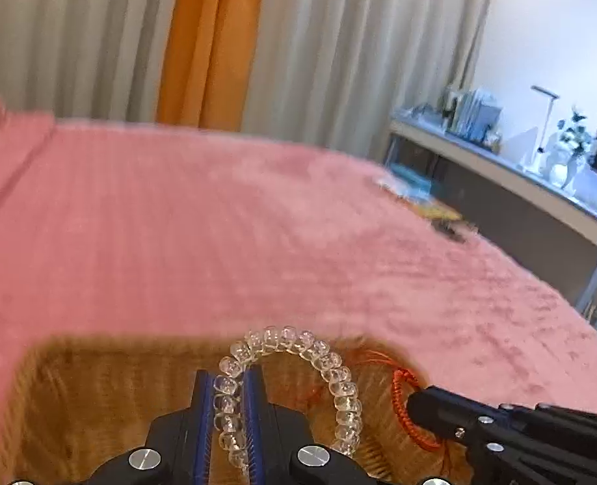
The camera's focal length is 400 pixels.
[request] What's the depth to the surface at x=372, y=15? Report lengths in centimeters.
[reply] The distance between the lens and the surface at x=372, y=15 is 189.5 cm.
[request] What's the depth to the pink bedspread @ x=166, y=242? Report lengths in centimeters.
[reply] The distance between the lens and the pink bedspread @ x=166, y=242 is 50.6 cm.
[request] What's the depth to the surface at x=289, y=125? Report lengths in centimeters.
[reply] The distance between the lens and the surface at x=289, y=125 is 199.4 cm.
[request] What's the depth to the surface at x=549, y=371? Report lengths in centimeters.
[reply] The distance between the lens and the surface at x=549, y=371 is 46.5 cm.
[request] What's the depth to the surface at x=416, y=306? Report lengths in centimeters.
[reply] The distance between the lens and the surface at x=416, y=306 is 52.3 cm.
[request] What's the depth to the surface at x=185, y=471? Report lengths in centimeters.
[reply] The distance between the lens and the surface at x=185, y=471 is 7.1 cm.
